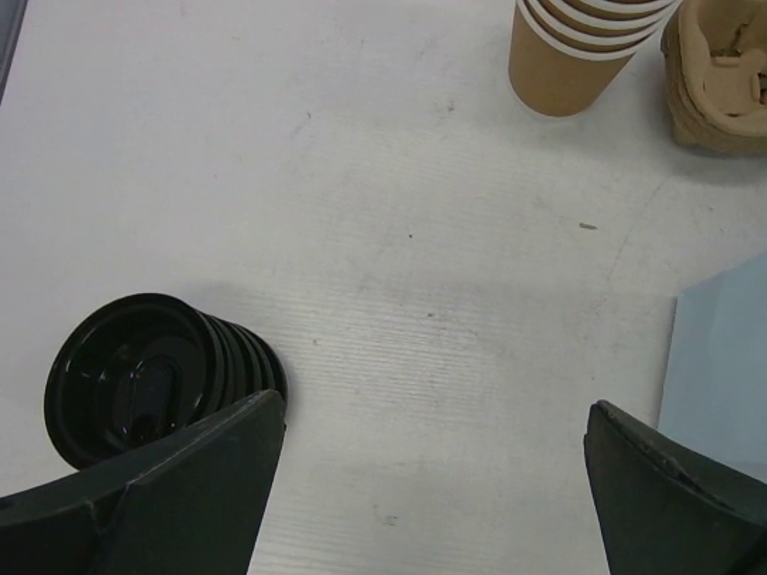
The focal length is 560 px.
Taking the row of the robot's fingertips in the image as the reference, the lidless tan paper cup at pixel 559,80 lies above it.
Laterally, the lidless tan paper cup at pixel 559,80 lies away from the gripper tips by 0.07 meters right.
